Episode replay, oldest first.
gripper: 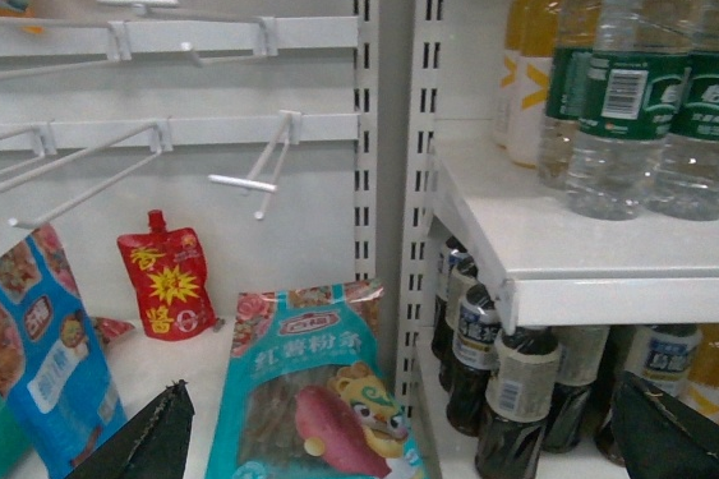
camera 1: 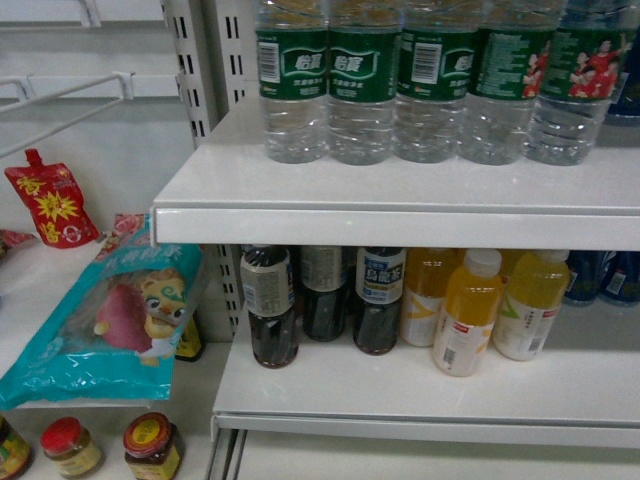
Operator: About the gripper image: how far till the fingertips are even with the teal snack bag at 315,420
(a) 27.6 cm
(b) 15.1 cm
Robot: a
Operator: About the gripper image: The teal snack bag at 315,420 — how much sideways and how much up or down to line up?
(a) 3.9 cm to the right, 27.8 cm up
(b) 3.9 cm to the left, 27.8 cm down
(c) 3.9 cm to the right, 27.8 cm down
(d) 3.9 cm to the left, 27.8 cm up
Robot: b
